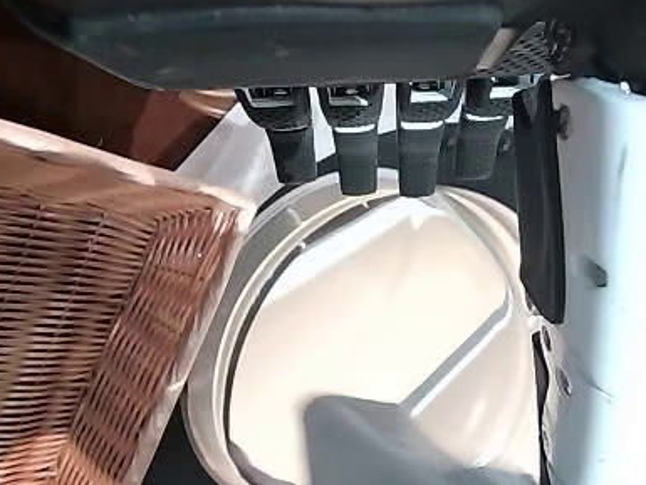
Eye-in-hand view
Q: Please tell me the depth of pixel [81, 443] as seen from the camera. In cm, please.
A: 38.3
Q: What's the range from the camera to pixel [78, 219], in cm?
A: 34.8
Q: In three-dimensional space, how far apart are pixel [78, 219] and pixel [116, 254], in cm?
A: 3.4
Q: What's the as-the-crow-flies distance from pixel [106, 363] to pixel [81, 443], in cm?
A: 5.5
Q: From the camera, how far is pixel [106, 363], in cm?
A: 38.3
